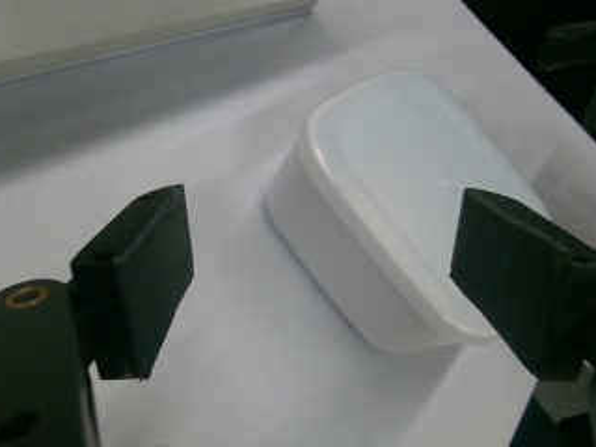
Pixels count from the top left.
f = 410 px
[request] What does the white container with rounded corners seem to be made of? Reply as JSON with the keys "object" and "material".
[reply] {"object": "white container", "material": "plastic"}
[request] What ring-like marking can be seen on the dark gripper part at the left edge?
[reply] a brass-coloured ring
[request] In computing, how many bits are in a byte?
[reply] eight bits
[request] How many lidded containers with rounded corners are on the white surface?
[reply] just one
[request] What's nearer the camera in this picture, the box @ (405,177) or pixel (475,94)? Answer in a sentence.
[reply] Of pixel (475,94) and the box @ (405,177), the one nearer the lens is the box @ (405,177).
